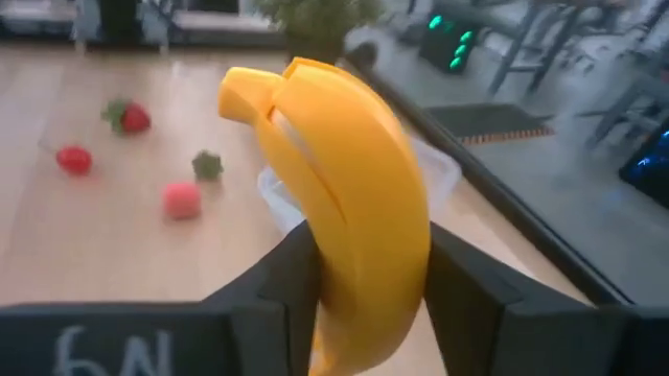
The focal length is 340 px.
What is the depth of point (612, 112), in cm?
253.9
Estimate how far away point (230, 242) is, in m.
0.28
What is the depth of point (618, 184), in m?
2.30
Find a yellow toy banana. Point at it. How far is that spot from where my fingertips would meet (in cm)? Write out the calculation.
Where the fingertips would meet: at (365, 245), depth ~ 10.9 cm
Yellow toy banana: at (332, 140), depth ~ 7.1 cm
Forward = object depth - fingertip depth = 7.1 - 10.9 = -3.8 cm
Right of the fingertips ~ -1.1 cm
Down from the fingertips ~ -2.9 cm
Total distance = sqrt(forward**2 + right**2 + down**2) = sqrt((-3.8)**2 + (-1.1)**2 + (-2.9)**2) = 4.9 cm
